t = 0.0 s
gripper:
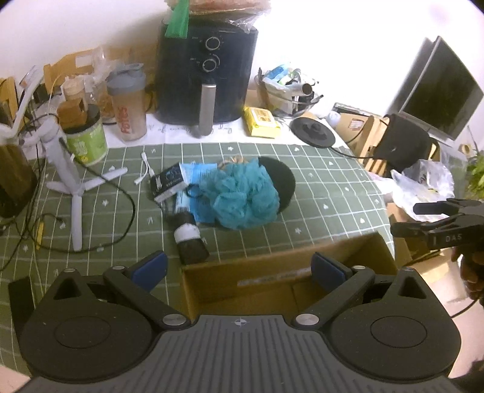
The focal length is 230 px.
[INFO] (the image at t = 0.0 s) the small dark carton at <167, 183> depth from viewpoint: 40.5 cm
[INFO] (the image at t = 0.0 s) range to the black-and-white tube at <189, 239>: 35.5 cm
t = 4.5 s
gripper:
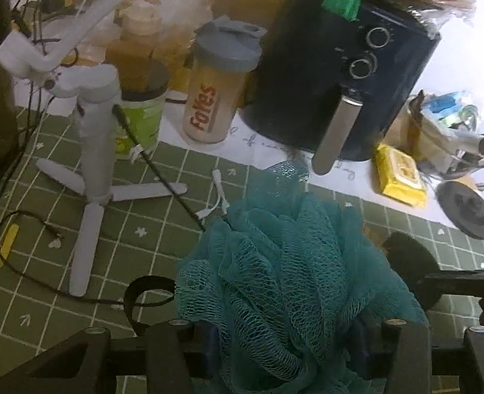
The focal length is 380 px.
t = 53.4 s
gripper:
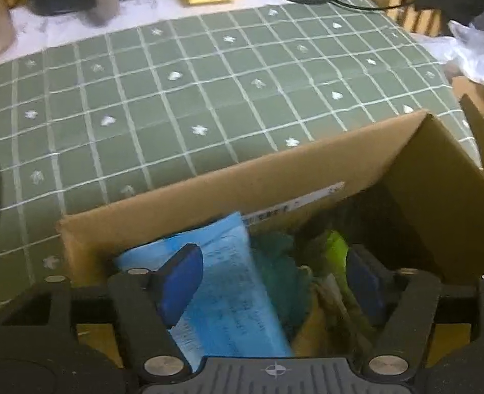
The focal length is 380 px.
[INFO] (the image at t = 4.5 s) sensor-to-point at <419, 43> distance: 48.0 cm
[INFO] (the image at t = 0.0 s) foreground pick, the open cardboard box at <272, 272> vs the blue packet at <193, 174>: the open cardboard box
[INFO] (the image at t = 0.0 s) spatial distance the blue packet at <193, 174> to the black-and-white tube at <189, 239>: 14.0 cm
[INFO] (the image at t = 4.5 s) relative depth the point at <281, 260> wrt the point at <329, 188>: -48.1 cm
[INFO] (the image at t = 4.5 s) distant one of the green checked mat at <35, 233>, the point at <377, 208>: the point at <377, 208>
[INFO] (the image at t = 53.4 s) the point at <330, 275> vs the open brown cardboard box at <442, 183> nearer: the open brown cardboard box at <442, 183>
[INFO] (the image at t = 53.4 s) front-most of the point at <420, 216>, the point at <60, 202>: the point at <420, 216>
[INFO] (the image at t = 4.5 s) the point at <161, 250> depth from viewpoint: 44.6 cm
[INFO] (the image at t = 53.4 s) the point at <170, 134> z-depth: 41.6 cm
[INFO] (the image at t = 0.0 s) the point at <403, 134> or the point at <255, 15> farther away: the point at <403, 134>
